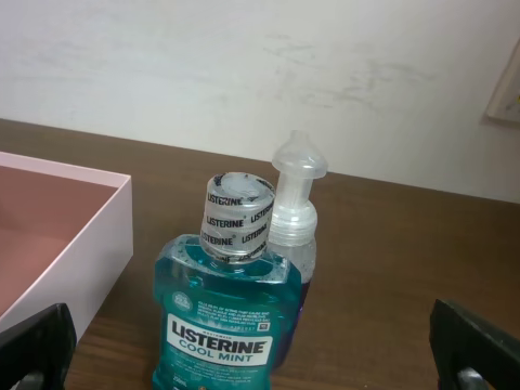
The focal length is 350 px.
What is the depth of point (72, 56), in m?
0.574
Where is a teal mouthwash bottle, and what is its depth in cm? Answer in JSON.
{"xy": [228, 285], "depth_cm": 16.1}
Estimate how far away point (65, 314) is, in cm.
9.1
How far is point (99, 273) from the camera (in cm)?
28.8
